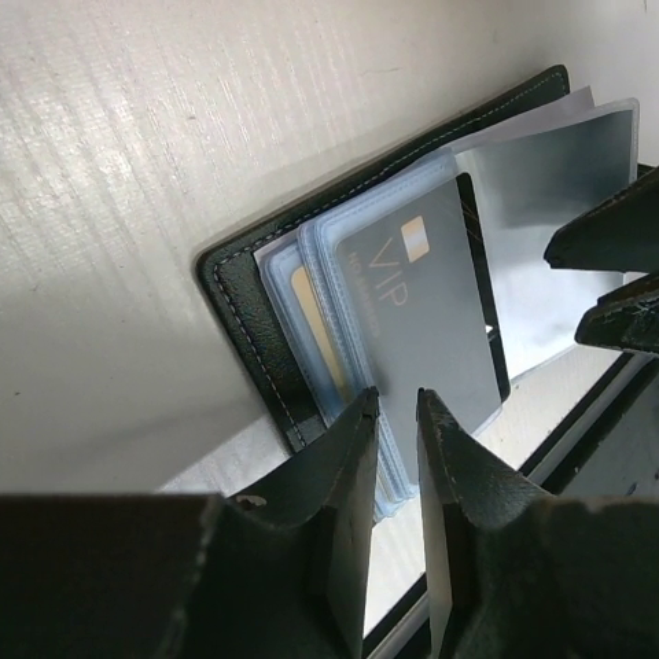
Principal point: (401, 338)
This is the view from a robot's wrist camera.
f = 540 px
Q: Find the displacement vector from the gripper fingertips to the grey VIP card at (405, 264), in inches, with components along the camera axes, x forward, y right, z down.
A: (-0.1, 0.1, -1.5)
